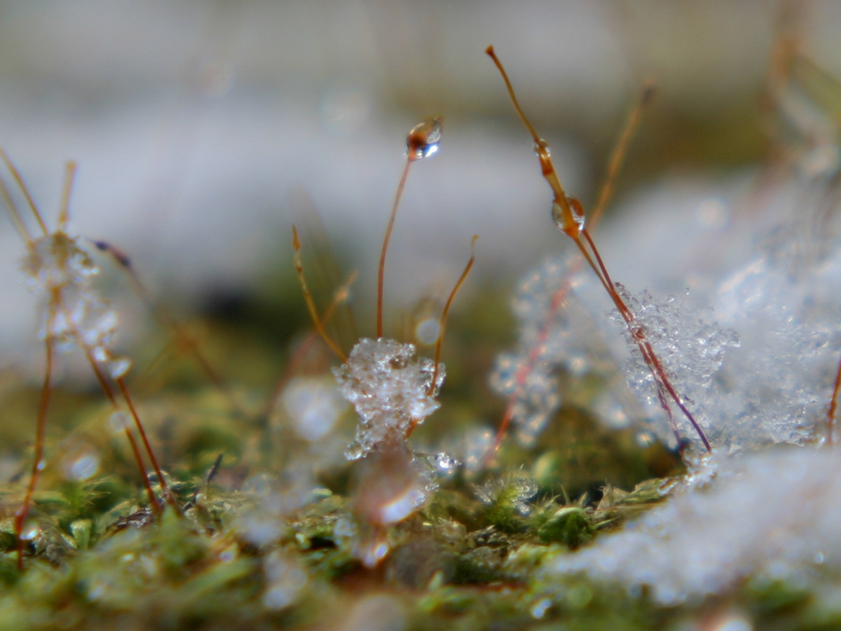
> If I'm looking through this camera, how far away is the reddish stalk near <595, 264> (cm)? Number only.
5.0
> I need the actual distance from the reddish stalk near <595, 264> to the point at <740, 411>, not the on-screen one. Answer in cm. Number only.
0.8
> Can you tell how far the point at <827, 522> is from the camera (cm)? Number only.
4.0
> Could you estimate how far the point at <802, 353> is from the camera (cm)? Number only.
5.0
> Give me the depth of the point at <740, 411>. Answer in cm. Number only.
4.9
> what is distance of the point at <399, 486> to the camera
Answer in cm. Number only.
4.5
